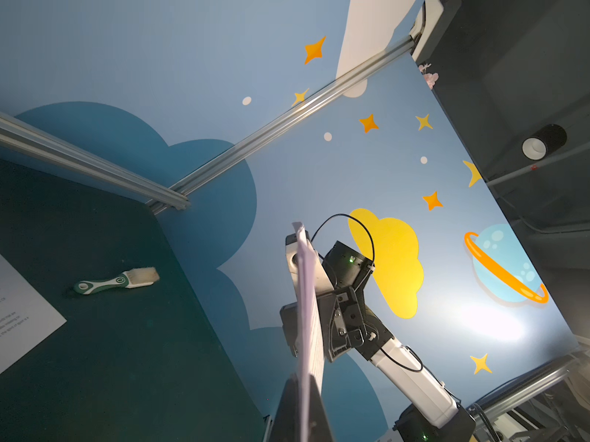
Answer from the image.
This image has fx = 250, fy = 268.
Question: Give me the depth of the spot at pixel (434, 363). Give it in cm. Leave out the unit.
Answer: 71.6

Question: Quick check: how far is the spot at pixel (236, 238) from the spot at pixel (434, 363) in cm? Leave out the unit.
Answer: 70.0

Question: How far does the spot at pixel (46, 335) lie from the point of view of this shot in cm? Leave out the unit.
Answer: 32.1

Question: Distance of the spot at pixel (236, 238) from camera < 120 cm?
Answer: Yes

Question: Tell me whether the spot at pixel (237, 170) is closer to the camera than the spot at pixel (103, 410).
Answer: No

